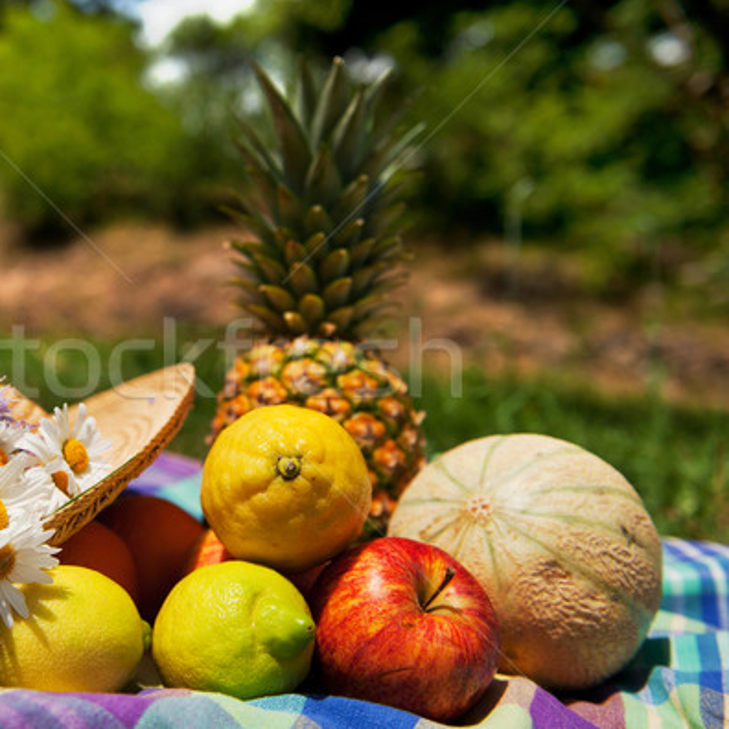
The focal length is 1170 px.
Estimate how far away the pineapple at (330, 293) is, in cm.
65.5
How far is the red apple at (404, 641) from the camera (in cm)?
45.7
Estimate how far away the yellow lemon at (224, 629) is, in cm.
44.6
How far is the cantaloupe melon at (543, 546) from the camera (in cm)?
51.1
